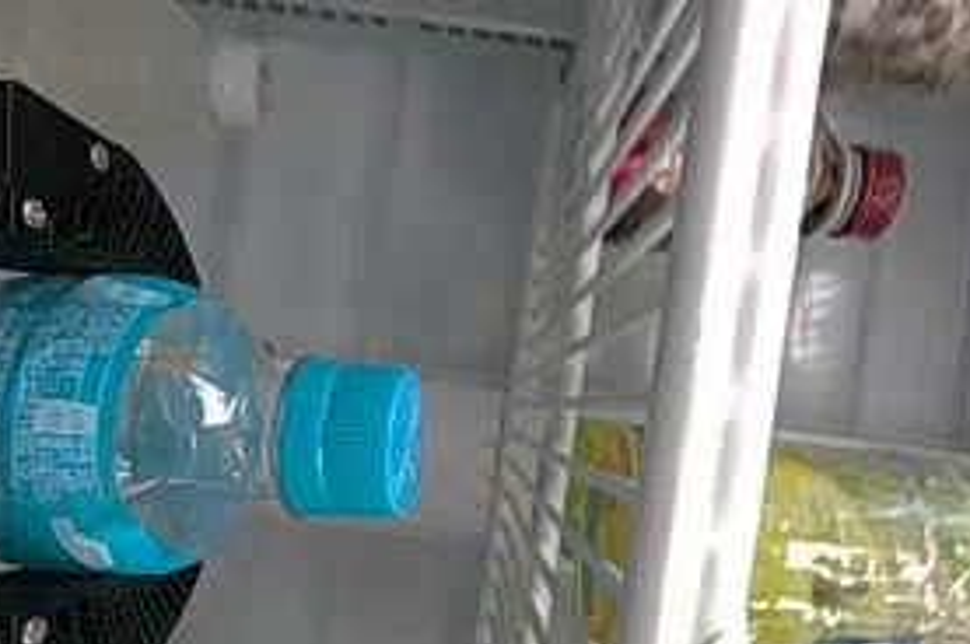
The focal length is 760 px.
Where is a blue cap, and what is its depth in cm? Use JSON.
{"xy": [348, 435], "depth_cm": 14.5}
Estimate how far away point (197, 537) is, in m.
0.15
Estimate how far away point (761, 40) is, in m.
0.09
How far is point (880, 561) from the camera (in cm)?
14.8
